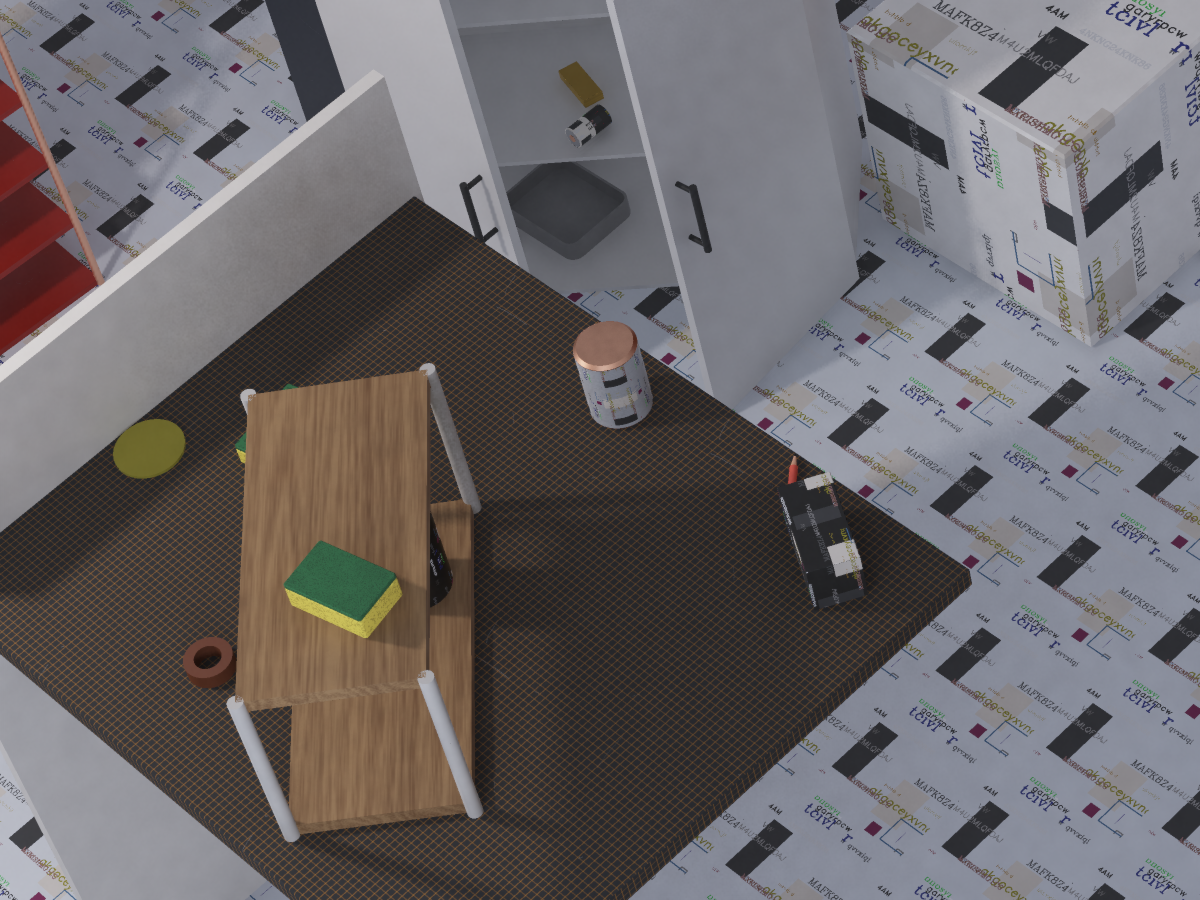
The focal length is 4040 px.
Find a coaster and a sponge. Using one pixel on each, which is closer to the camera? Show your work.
Coaster: at (149, 448), depth ≈ 471.5 cm
Sponge: at (343, 589), depth ≈ 416.4 cm
Comparison: 416.4 < 471.5
Answer: sponge
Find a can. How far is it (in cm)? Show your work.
Position in the image: (613, 374)
Edge pixels: (598, 323), (628, 426)
Size in the image = sqrt((628 - 598)^2 + (426 - 323)^2) = 107 px
Actual size ≈ 12.5 cm
Distance from the camera = focal length * actual size / size in the image = 4040 * 12.5 / 107 = 472.0 cm
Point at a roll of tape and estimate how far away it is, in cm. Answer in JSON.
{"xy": [204, 652], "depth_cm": 449.5}
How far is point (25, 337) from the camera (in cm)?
611.1
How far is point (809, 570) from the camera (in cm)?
433.6
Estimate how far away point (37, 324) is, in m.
6.114
